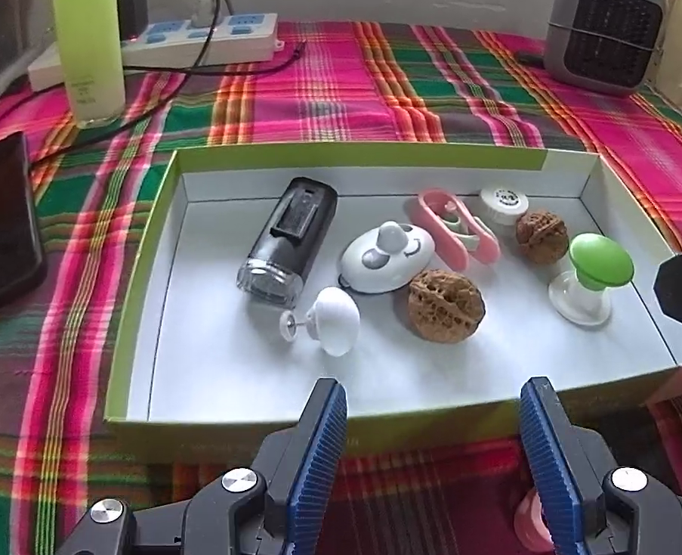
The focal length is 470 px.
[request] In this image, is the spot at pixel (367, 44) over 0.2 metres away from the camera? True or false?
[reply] True.
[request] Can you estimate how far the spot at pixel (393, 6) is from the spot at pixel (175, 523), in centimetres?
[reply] 61.3 centimetres.
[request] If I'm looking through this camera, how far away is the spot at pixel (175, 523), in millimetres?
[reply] 74 millimetres.
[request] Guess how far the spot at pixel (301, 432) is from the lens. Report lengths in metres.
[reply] 0.097 metres.
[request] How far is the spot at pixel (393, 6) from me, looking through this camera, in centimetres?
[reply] 53.2 centimetres.
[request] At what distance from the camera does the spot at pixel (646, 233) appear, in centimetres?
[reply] 20.1 centimetres.
